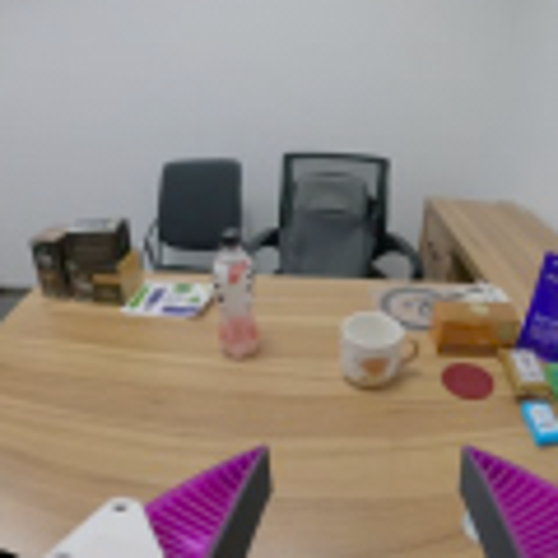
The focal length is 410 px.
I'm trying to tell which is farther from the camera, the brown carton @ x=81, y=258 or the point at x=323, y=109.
point at x=323, y=109
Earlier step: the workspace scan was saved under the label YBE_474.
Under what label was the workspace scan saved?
YBE_474
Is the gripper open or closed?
It is open
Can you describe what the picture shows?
A gripper with magenta ridged fingers faces a wooden desk holding a bottle, a white mug, a dark red disc and several boxes, with two office chairs behind it.
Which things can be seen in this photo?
Bottle, mug, boxes, red disc, papers, chairs, desk, gripper
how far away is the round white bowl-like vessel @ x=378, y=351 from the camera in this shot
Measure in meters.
0.56
